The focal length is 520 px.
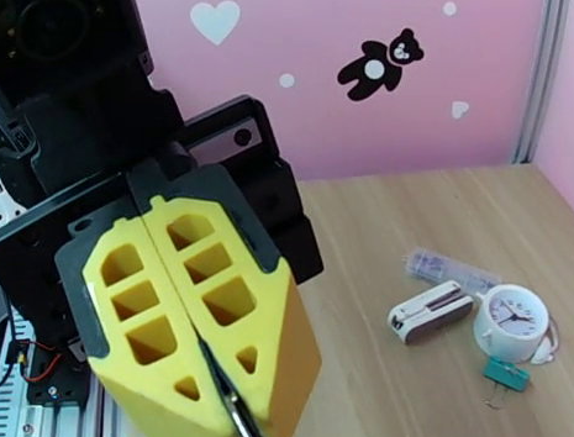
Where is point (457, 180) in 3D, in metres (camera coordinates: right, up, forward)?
(0.281, 0.064, 0.821)

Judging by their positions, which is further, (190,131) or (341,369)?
(341,369)

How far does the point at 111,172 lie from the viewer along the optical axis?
0.167 meters

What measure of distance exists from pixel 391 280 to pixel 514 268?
18.4cm

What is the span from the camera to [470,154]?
922 millimetres

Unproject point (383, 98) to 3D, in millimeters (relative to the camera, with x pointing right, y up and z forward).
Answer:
(159, 196, 823)

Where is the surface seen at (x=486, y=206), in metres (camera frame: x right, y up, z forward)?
(0.313, 0.021, 0.767)

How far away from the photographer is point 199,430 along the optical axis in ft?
0.339

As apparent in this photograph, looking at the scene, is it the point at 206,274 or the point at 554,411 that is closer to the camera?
the point at 206,274

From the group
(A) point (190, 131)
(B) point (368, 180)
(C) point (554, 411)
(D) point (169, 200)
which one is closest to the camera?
(D) point (169, 200)

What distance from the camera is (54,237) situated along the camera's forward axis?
0.154m

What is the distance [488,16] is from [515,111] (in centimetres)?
20.0

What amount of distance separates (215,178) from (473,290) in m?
0.539

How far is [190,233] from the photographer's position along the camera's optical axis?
0.139m

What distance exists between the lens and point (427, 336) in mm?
574

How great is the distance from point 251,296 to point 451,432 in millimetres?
443

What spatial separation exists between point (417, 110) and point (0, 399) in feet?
2.474

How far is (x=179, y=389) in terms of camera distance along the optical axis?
4.26 inches

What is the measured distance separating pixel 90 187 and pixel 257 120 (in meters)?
0.061

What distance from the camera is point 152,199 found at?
14.4cm

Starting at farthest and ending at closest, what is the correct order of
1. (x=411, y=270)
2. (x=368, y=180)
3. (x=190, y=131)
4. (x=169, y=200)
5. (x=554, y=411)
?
1. (x=368, y=180)
2. (x=411, y=270)
3. (x=554, y=411)
4. (x=190, y=131)
5. (x=169, y=200)

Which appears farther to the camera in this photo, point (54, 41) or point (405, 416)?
point (405, 416)

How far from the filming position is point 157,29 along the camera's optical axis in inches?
26.90
